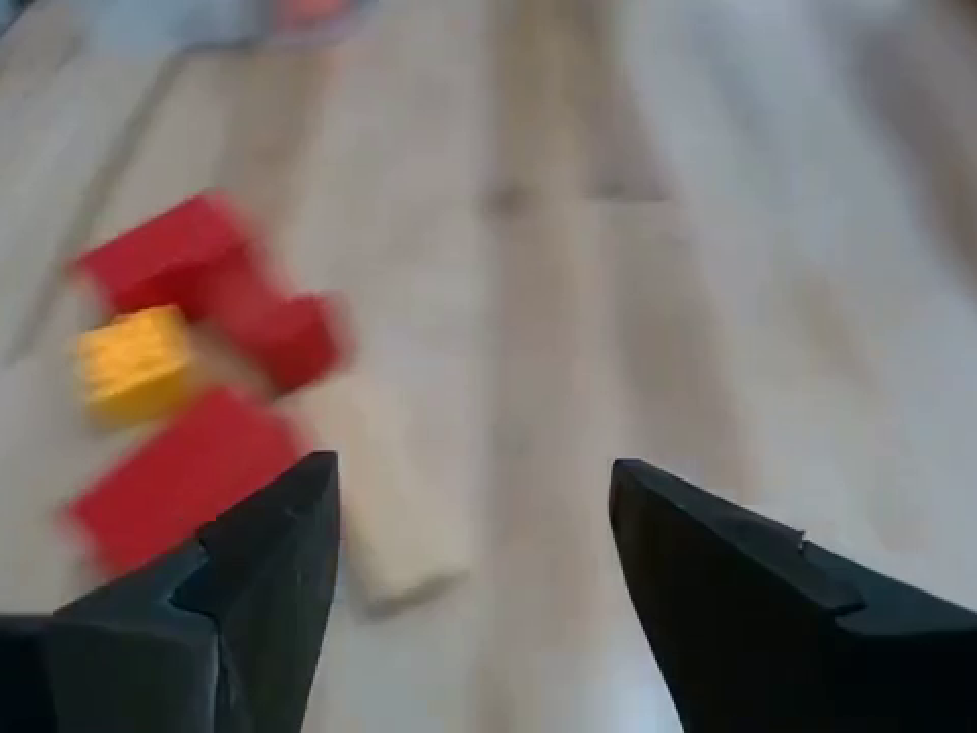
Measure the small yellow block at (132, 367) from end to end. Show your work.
Real size ≈ 3.6 cm
Opposite edges: (82, 379), (191, 355)
Size in the image = √((191 - 82)² + (379 - 355)²) = 112 px
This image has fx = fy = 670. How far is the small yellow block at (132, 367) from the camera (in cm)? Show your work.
Distance from the camera = focal length · real size / size in the image = 670 · 3.6 / 112 = 21.5 cm
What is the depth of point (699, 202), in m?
0.279
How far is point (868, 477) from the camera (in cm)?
19.9
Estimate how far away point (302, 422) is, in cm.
22.7
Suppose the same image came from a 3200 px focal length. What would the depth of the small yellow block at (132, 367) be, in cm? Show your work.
Distance from the camera = focal length · real size / size in the image = 3200 · 3.6 / 112 = 102.9 cm
